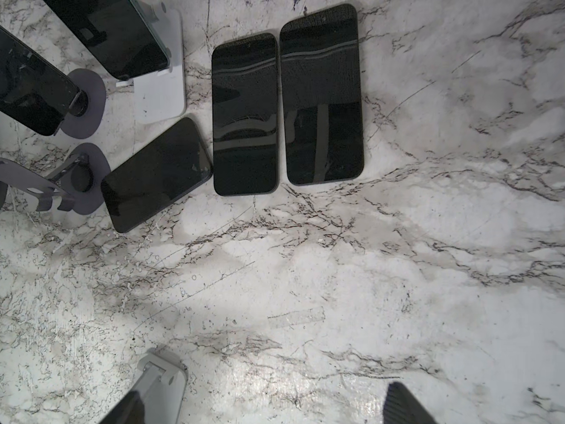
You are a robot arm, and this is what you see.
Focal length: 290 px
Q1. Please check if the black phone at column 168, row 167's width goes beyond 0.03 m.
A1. Yes.

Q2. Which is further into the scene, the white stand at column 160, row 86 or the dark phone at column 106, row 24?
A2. The white stand.

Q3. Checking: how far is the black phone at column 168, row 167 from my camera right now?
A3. 0.324 m.

